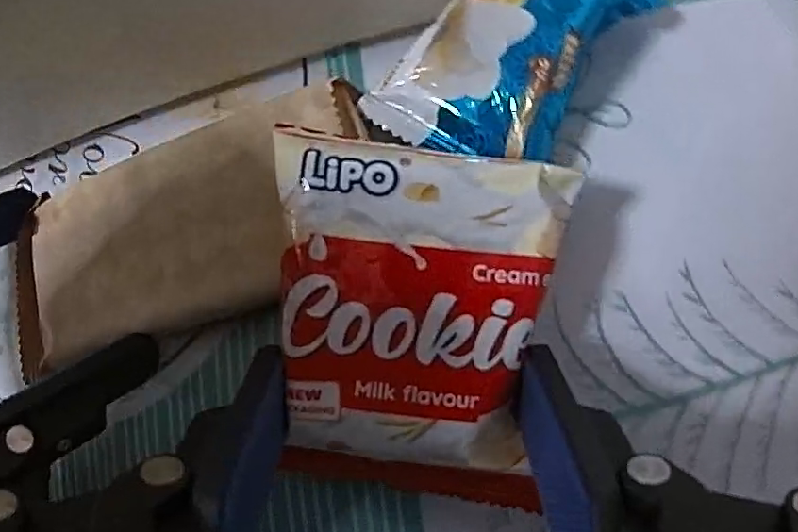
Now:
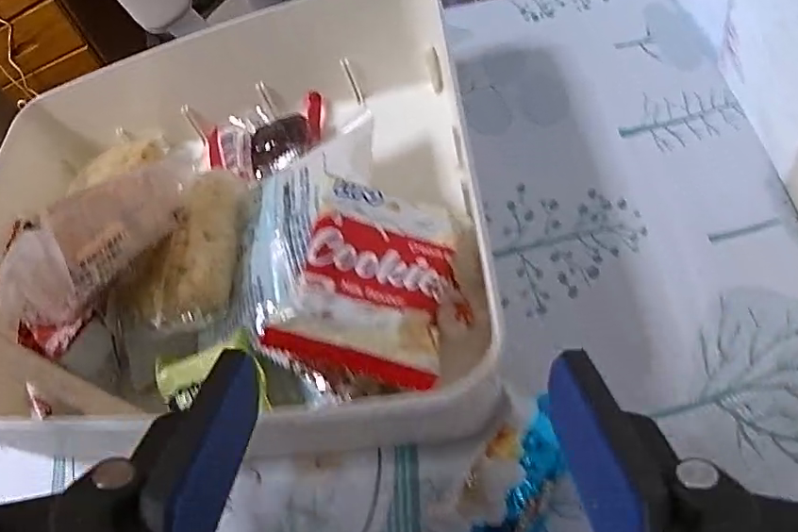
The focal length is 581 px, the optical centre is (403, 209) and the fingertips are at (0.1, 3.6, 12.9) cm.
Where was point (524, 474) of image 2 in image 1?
[533, 23]
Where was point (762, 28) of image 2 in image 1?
out of view
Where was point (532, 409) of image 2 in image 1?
out of view
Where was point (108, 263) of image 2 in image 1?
out of view
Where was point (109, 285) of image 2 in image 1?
out of view
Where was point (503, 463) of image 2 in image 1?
[498, 7]
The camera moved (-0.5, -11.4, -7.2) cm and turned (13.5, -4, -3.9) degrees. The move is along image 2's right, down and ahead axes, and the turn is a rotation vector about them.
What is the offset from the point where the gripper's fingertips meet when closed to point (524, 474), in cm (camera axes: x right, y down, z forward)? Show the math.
Match in image 1: (533, 23)
Lens distortion: too large to triangulate
Estimated depth ≈ 21.0 cm
Right of the camera ≈ 4.8 cm
Down from the camera ≈ 10.5 cm
From the fingertips = (right, down, depth) − fingertips = (4.8, 10.5, 21.0) − (0.1, 3.6, 12.9) = (4.7, 6.9, 8.1) cm
Between the fingers? no
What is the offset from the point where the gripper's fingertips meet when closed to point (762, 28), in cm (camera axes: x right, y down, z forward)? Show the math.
Match in image 1: out of view, so can't triangulate
Estimated depth ≈ 25.0 cm
Right of the camera ≈ 18.8 cm
Down from the camera ≈ -9.4 cm
From the fingertips = (right, down, depth) − fingertips = (18.8, -9.4, 25.0) − (0.1, 3.6, 12.9) = (18.7, -13.0, 12.1) cm
Between the fingers? no
